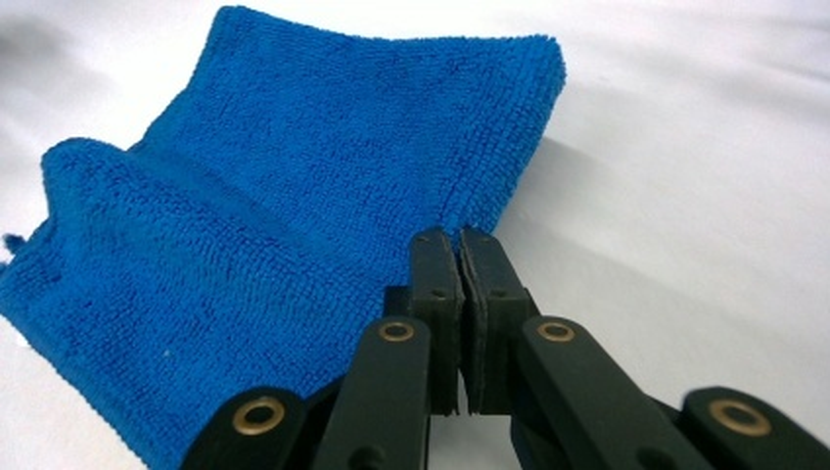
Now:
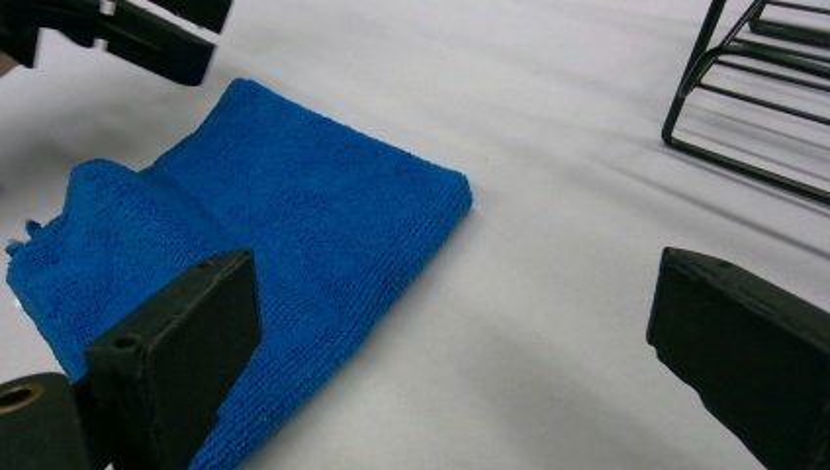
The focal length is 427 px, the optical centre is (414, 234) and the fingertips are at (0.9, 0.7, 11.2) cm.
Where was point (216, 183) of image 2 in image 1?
[231, 148]
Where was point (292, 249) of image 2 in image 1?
[356, 217]
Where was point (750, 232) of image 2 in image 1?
out of view
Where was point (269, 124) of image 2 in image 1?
[279, 60]
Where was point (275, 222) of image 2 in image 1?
[322, 185]
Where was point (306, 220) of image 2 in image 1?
[364, 175]
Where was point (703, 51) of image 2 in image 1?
out of view
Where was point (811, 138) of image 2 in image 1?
out of view
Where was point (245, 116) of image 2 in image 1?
[246, 55]
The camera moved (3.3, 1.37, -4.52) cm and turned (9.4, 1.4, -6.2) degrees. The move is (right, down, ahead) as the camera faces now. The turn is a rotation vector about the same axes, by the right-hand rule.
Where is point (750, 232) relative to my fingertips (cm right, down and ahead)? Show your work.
Match in image 1: out of view, so can't triangulate
Depth ≈ 16.3 cm
Right of the camera ≈ 13.0 cm
Down from the camera ≈ -0.1 cm
From the fingertips = (right, down, depth) - fingertips = (13.0, -0.1, 16.3) - (0.9, 0.7, 11.2) = (12.1, -0.8, 5.1) cm
Between the fingers? no
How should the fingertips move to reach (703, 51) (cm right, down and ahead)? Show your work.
Match in image 1: out of view, so can't triangulate
Depth ≈ 16.0 cm
Right of the camera ≈ 11.0 cm
Down from the camera ≈ -6.9 cm
From the fingertips = (right, down, depth) - fingertips = (11.0, -6.9, 16.0) - (0.9, 0.7, 11.2) = (10.1, -7.6, 4.8) cm
Between the fingers? no
